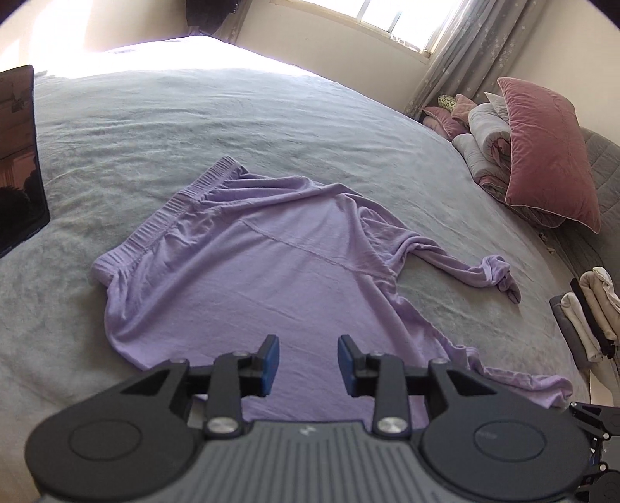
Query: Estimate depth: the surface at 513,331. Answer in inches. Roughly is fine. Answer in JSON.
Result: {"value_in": 14}
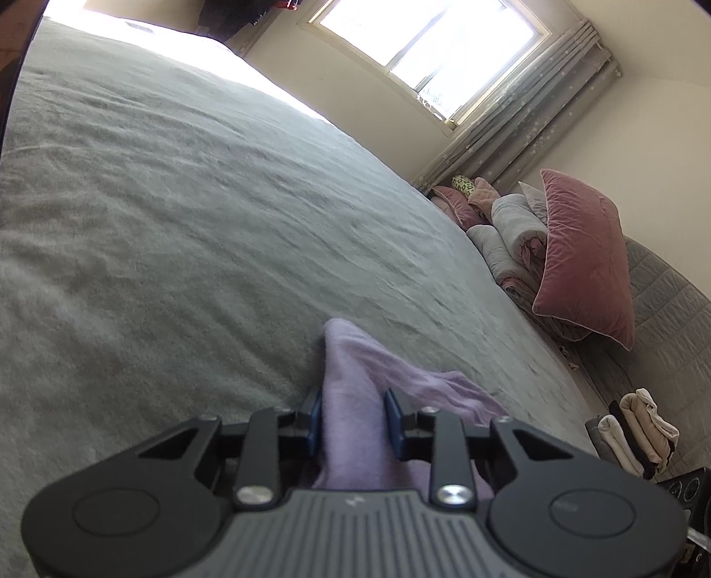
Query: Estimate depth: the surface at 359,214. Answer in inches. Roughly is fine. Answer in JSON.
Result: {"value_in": 18}
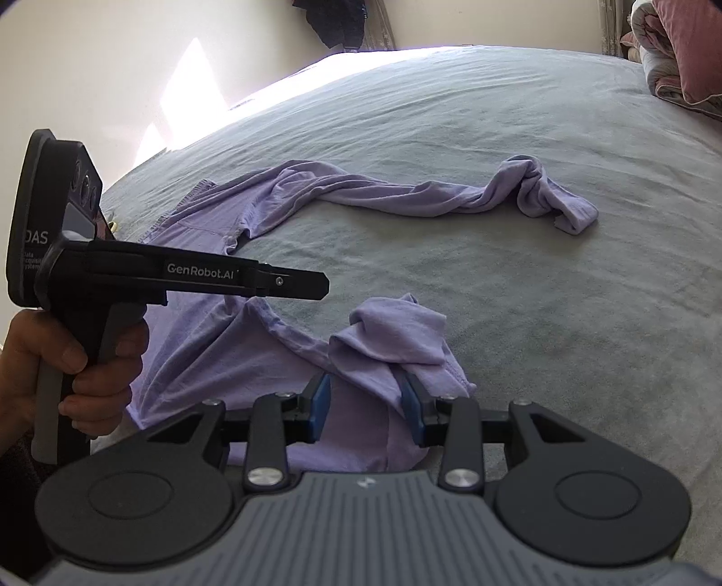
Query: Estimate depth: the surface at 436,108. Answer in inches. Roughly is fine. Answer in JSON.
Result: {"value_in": 20}
